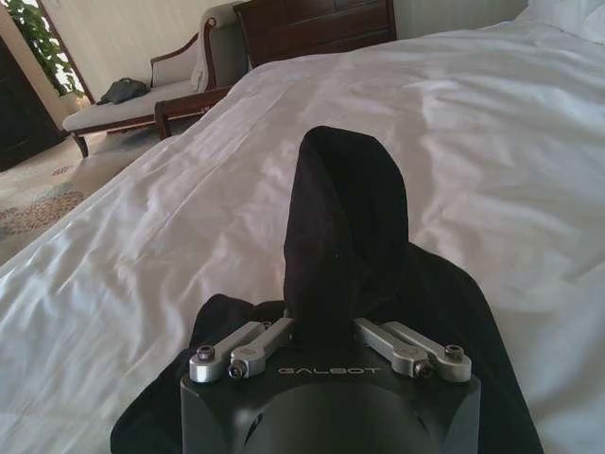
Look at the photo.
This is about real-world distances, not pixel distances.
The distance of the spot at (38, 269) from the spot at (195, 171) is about 31 cm.
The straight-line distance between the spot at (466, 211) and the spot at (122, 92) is 366 cm.
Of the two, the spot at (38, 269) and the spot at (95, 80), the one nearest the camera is the spot at (38, 269).
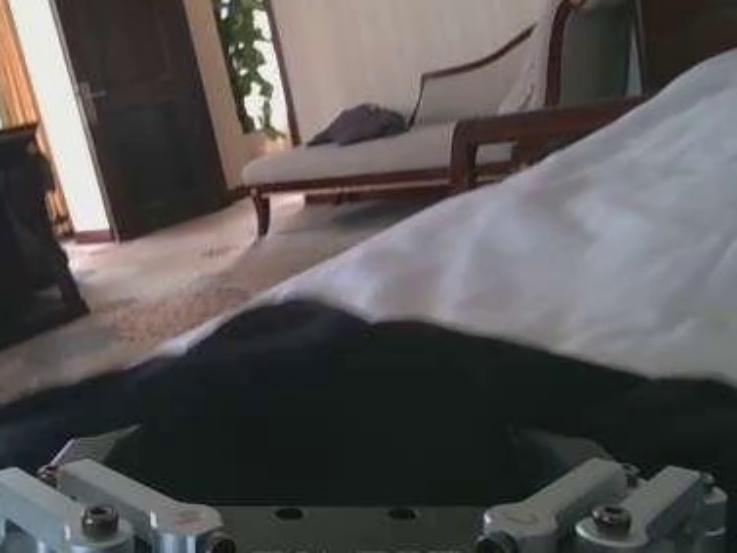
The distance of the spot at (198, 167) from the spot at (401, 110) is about 158 cm.
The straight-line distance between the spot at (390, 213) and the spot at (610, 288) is 343 cm.
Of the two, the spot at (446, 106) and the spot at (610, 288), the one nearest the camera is the spot at (610, 288).
